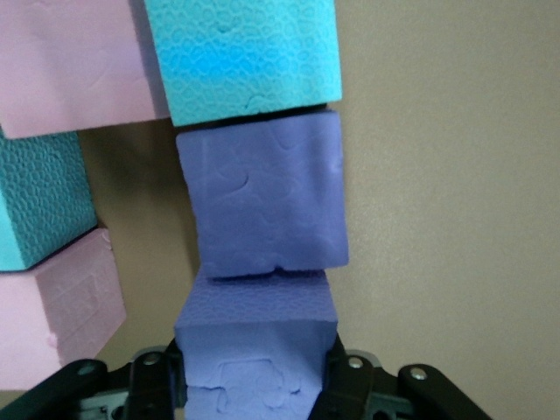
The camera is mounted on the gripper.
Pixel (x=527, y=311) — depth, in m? 0.196
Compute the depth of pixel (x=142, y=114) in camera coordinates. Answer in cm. 11.8
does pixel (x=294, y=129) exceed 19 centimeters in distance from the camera nope
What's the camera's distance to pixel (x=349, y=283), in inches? 7.8
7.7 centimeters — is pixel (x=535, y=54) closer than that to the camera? nope
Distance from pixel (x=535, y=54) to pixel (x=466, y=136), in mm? 44
